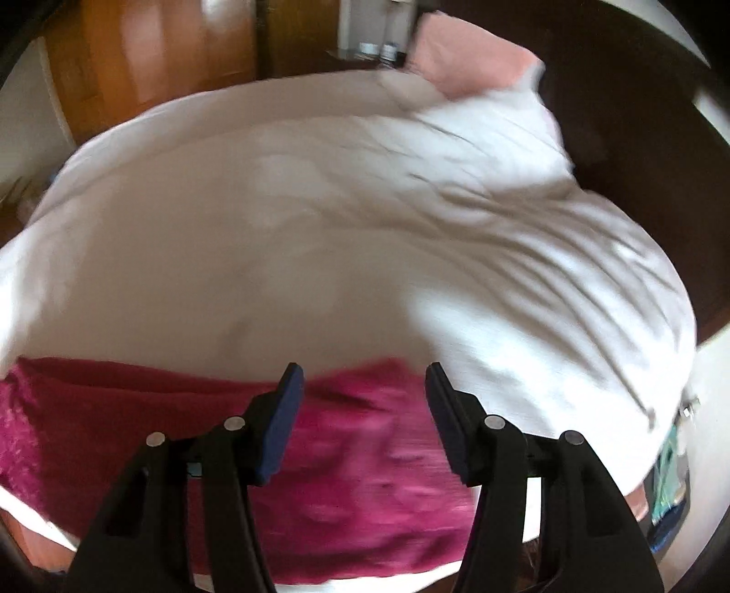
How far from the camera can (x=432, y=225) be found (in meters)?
0.37

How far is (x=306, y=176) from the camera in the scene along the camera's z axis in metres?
0.38

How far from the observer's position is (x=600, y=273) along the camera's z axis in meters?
0.23

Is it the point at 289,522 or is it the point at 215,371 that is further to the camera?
the point at 215,371

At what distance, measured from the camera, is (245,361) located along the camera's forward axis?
26.2 centimetres

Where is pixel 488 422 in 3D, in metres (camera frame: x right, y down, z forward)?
(0.037, 0.037, 0.073)

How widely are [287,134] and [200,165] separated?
0.16 meters

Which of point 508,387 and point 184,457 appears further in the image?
point 508,387

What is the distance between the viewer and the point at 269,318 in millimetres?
279

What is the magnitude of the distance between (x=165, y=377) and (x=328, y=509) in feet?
0.66

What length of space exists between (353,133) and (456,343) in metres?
0.40

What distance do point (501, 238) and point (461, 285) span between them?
10.8 centimetres

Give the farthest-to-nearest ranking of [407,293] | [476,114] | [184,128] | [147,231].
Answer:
[184,128]
[476,114]
[147,231]
[407,293]

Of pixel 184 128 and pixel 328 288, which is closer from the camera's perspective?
pixel 328 288

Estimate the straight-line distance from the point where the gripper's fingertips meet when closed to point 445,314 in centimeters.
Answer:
12.6

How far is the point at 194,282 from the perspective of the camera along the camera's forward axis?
29.7 centimetres

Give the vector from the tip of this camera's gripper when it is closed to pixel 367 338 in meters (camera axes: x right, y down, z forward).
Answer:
(0.002, -0.004, 0.108)

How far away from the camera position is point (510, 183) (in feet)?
1.36

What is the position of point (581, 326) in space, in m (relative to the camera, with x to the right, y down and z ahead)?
(0.210, 0.026, 0.213)

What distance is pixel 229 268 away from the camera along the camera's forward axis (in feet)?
1.01

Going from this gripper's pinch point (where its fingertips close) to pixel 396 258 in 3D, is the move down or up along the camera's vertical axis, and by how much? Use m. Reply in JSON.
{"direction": "up", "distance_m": 0.077}

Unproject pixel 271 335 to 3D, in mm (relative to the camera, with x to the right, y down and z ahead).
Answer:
(-91, 37, 269)

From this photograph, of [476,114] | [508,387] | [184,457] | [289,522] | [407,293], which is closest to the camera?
[184,457]

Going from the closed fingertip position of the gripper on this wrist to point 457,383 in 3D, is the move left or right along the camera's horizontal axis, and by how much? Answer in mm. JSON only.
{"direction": "right", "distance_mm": 71}

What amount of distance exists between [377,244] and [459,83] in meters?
0.87

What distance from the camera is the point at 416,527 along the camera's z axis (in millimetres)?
154

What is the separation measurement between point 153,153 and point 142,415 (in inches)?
37.07
